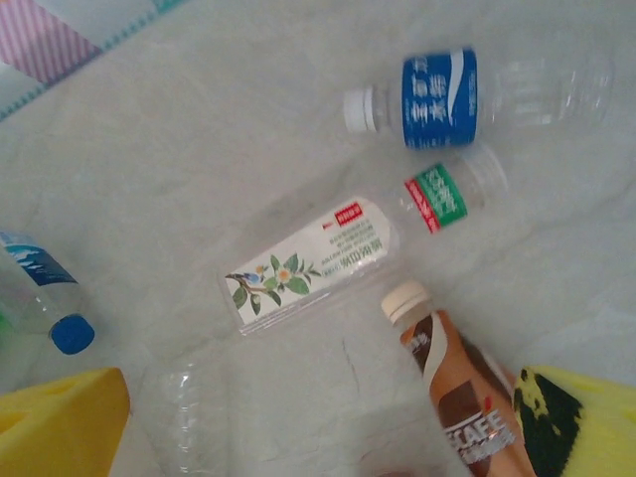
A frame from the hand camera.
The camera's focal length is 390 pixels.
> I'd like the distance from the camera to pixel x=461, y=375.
Approximately 23.4 centimetres
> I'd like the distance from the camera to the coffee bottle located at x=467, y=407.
Approximately 22.5 centimetres
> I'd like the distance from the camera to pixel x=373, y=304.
Approximately 30.2 centimetres
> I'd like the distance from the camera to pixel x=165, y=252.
Approximately 36.8 centimetres
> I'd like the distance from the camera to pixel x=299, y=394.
Approximately 31.0 centimetres
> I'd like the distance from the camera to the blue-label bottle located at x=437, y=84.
Approximately 24.3 centimetres
